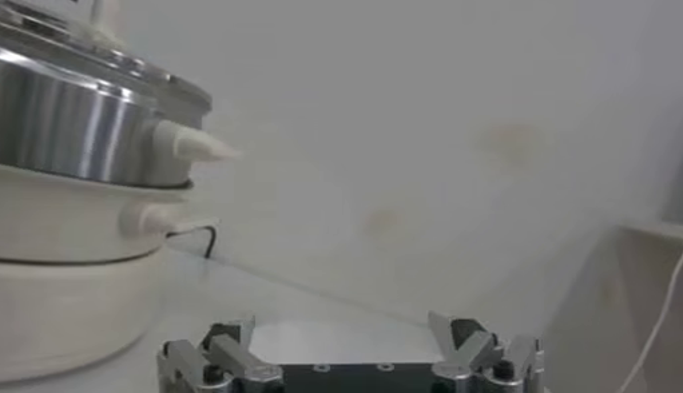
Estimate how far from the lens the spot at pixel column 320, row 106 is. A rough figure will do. 0.71 m
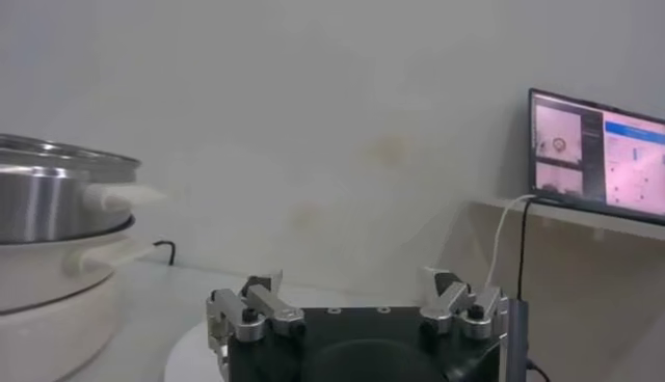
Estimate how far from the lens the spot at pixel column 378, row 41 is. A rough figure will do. 0.75 m
